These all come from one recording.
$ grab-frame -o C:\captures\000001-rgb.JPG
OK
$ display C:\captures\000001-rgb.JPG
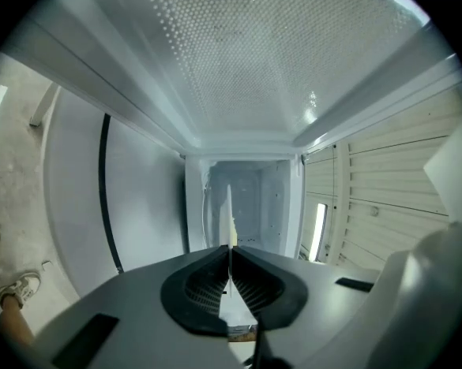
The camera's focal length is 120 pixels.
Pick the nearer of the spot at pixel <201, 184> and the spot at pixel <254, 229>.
spot at pixel <201, 184>
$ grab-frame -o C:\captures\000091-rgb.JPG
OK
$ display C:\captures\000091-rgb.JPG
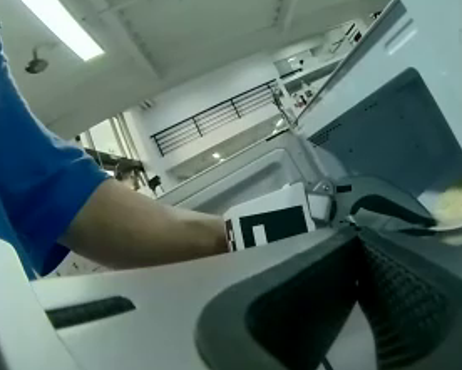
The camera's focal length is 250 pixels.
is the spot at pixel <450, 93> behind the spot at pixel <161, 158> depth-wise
No
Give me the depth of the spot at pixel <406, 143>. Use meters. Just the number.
0.36
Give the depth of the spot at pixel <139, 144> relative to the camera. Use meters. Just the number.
4.74
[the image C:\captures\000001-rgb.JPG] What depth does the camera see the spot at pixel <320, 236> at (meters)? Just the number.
1.73
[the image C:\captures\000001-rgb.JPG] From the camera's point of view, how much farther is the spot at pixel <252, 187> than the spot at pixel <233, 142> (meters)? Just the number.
0.29
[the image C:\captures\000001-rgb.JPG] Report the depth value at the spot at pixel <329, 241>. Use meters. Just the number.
1.84
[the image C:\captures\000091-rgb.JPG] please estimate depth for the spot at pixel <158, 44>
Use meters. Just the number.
2.89
